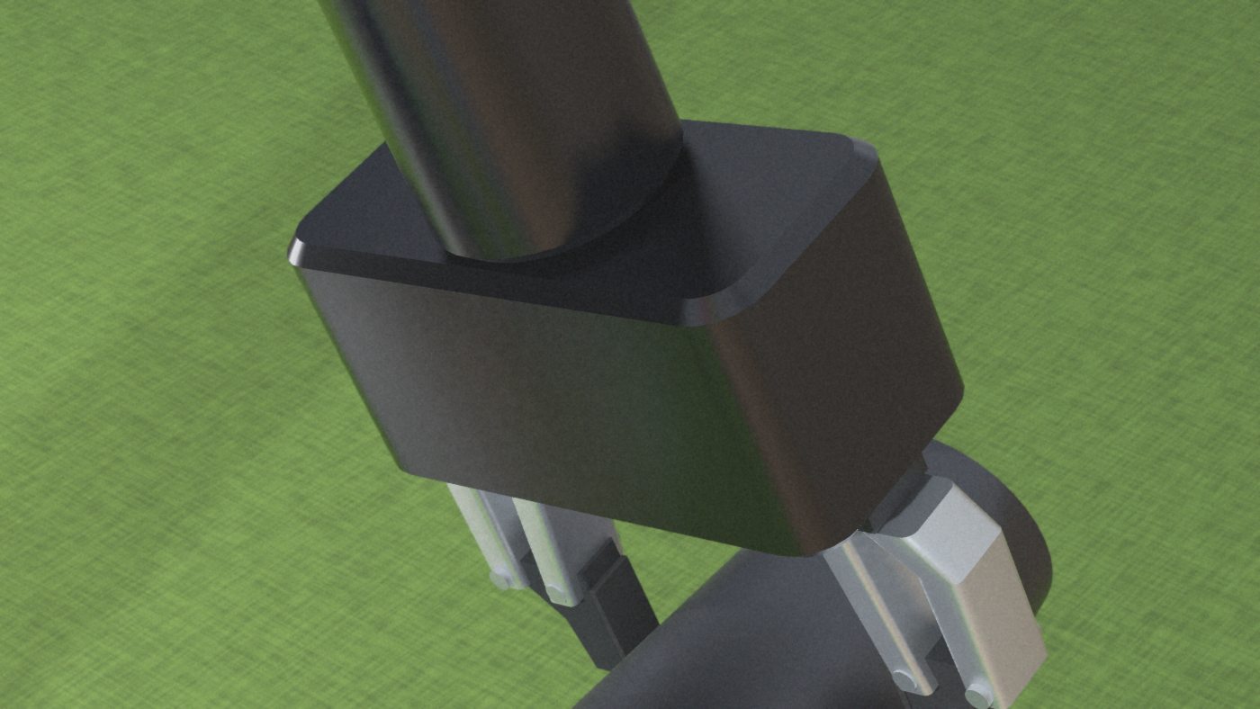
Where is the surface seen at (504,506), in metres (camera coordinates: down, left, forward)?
(0.028, 0.024, 0.531)

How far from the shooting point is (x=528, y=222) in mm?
436

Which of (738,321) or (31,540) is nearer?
(738,321)

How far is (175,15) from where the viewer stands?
1594 mm

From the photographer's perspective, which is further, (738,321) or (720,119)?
(720,119)

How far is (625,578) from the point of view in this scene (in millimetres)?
533

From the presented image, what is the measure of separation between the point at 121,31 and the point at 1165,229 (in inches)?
23.49

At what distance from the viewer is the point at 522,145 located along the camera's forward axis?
428mm

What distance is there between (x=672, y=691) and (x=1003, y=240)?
0.887m

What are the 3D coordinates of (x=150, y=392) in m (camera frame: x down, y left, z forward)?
(0.017, 0.214, 1.268)

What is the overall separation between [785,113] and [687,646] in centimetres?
98.8

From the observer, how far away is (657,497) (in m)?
0.454

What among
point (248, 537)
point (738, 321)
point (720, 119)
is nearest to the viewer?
point (738, 321)

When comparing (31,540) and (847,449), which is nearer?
(847,449)

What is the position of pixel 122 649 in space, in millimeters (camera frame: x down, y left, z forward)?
(116, 199, 1113)

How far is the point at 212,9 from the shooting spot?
1.599 metres

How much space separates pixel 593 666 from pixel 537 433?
0.639 m

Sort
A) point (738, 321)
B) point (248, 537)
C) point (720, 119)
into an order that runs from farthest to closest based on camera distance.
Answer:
point (720, 119)
point (248, 537)
point (738, 321)

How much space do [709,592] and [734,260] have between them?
108 mm

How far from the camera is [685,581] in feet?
3.728

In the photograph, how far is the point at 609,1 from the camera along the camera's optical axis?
43.0 cm

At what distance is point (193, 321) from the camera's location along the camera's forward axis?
51.87 inches

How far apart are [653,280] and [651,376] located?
0.016 meters
